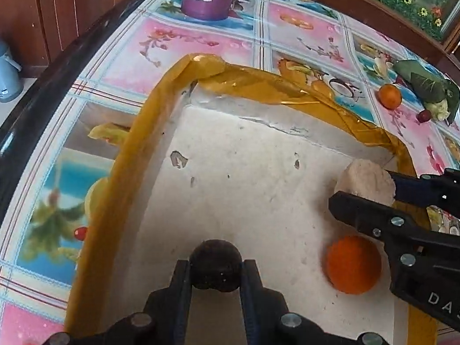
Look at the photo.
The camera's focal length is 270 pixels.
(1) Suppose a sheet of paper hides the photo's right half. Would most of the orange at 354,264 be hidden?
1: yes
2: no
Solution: 1: yes
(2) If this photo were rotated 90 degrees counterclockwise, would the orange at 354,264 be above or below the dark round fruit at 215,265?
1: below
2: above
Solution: 2: above
